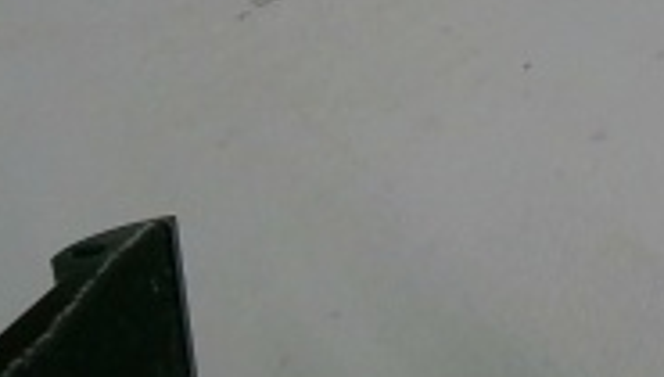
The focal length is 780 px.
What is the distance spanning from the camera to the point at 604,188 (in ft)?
0.581

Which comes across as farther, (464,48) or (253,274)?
(464,48)

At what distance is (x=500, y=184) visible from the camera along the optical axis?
0.182 metres

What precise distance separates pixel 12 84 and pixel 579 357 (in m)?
0.168

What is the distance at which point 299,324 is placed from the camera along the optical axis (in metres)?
0.164

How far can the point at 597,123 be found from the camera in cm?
19.1

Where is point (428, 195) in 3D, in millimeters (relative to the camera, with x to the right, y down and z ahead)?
(23, 2, 182)

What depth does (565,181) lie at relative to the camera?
18.0cm

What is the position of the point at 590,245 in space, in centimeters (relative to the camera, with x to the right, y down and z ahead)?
(5.7, 1.3, 16.7)

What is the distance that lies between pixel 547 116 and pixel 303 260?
73 millimetres

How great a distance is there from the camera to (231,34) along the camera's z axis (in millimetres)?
232

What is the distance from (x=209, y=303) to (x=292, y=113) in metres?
0.059

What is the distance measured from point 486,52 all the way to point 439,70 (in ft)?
0.048

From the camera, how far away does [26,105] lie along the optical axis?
22.2 cm

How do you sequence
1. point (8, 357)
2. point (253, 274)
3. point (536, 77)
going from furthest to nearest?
point (536, 77)
point (253, 274)
point (8, 357)

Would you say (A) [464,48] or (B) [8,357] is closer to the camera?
(B) [8,357]

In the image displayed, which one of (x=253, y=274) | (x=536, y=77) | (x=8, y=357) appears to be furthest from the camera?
(x=536, y=77)

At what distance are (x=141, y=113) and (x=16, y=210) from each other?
3.9 cm

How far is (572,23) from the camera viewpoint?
0.218m

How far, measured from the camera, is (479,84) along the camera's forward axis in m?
0.206

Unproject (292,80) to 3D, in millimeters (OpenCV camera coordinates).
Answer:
(-10, -29, 215)

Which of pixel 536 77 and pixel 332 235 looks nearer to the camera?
pixel 332 235

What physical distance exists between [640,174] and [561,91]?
0.034 meters
